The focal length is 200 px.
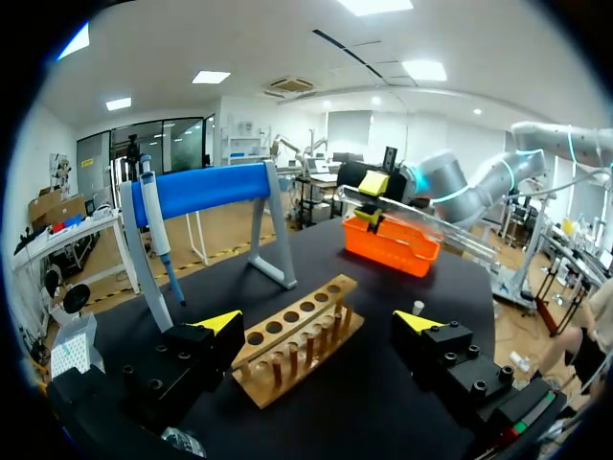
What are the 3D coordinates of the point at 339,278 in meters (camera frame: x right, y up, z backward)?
(0.039, -0.067, -0.351)

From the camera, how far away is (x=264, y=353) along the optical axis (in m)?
0.271

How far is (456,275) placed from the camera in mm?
516

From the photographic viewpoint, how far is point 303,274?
50.7 cm

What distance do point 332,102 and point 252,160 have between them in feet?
8.427

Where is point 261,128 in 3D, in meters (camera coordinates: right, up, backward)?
(-1.424, 2.832, -4.488)

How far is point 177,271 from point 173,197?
1.899 metres

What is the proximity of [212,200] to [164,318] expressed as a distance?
21.3cm

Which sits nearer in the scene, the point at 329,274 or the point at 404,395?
the point at 404,395

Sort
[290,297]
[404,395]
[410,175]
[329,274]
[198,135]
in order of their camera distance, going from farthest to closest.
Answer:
[198,135] > [329,274] > [290,297] > [410,175] > [404,395]

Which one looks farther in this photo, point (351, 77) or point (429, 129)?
point (429, 129)

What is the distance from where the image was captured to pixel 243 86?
316.0 centimetres

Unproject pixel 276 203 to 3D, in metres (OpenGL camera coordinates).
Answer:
(-0.082, 0.074, -0.401)

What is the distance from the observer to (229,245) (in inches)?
89.97

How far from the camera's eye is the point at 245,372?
0.219 m

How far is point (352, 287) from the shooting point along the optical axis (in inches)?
13.08

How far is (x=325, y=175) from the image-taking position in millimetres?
2401

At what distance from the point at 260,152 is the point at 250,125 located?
783mm

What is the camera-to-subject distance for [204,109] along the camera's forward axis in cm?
416.5

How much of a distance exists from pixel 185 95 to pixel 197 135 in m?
1.660

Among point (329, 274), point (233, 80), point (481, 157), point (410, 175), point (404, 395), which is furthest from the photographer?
point (481, 157)

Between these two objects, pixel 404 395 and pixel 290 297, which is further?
pixel 290 297

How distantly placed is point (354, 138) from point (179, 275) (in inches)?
220.00
